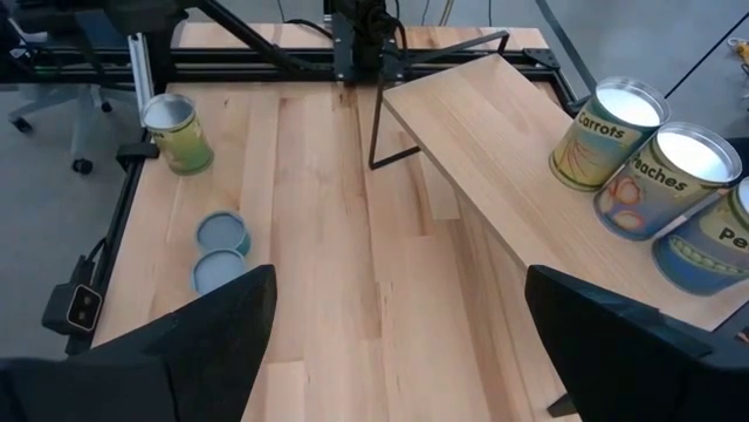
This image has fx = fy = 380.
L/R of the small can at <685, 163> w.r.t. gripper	Right.
